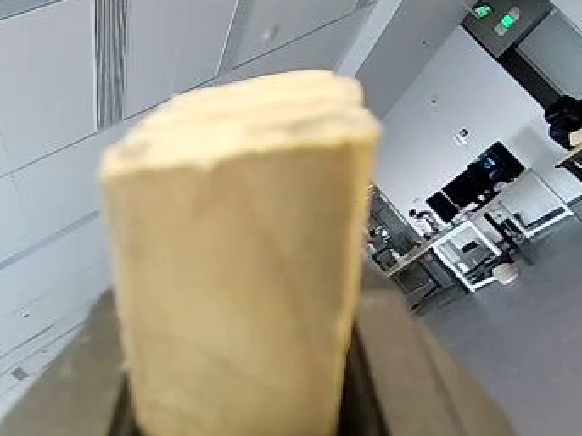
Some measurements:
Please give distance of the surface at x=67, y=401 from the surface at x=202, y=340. ~1.9 cm.
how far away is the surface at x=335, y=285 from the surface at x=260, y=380 ~1.4 cm.
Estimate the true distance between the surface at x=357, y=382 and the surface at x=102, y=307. ~3.8 cm.
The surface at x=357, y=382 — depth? ~6.4 cm.
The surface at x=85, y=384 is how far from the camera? ~6.3 cm.
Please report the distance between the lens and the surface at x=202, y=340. ~5.9 cm.
